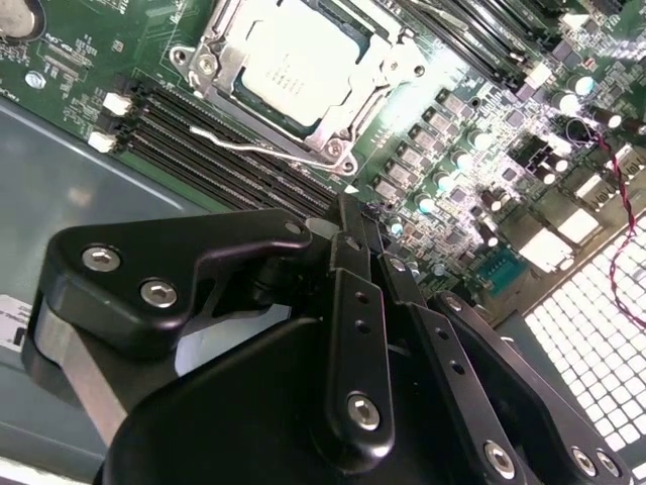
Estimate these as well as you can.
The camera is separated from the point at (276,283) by 10.6 centimetres.
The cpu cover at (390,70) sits 17.9 centimetres from the camera.
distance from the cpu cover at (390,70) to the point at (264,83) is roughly 5.7 centimetres
